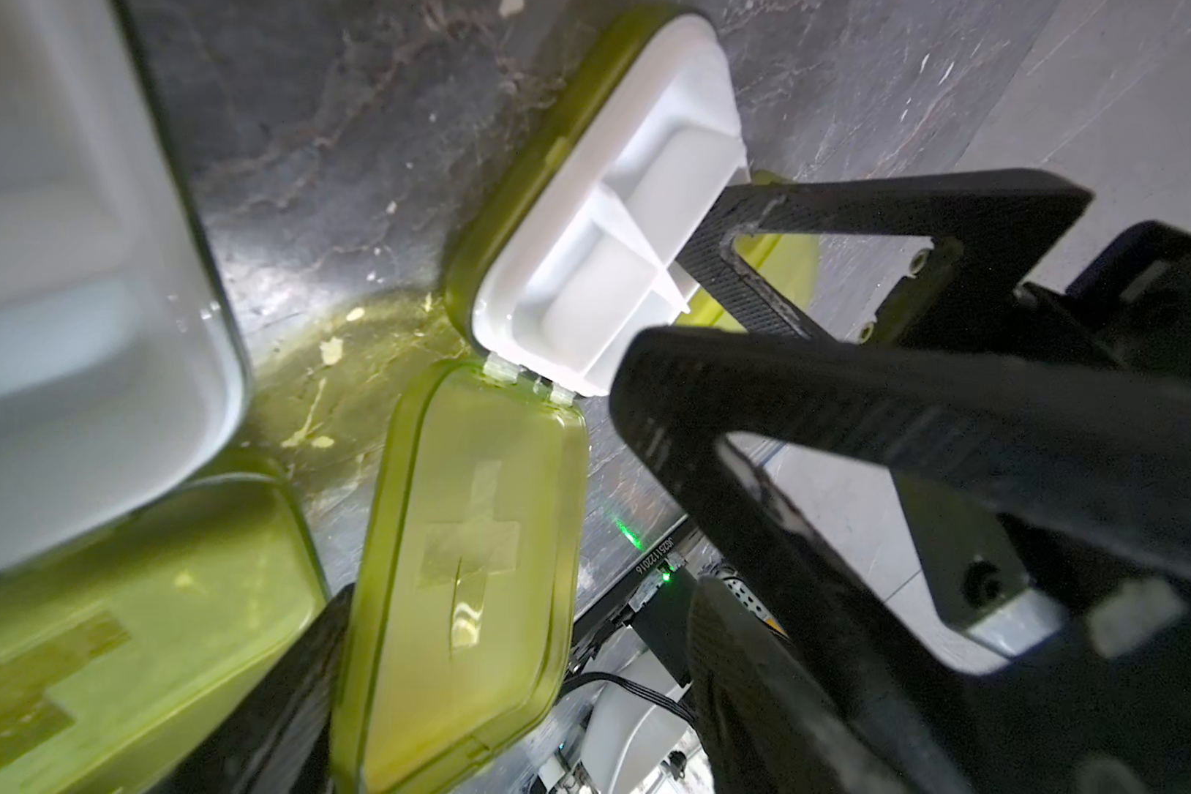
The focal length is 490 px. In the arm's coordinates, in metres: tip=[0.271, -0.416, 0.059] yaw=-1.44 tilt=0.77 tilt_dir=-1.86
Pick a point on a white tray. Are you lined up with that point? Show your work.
White tray: pixel (606, 243)
Spot straight below the gripper: (416, 465)
Offset right in the image ≈ 0.044 m
Offset up in the image ≈ 0.047 m
Image right, in the arm's axes = (cos(yaw), sin(yaw)) = (cos(-1.44), sin(-1.44)) = (0.130, -0.991)
Image up, in the arm's axes = (-sin(yaw), cos(yaw)) = (0.991, 0.130)
Move = offset right × image right + offset up × image up = 0.044 × (0.130, -0.991) + 0.047 × (0.991, 0.130) = (0.052, -0.037) m
New position = tip + move = (0.271, -0.416) + (0.052, -0.037) = (0.323, -0.453) m
Distance to move = √(0.052² + (-0.037)²) = 0.064 m
Lined up (within 0.02 m)? 0.064 ≥ 0.02, so no
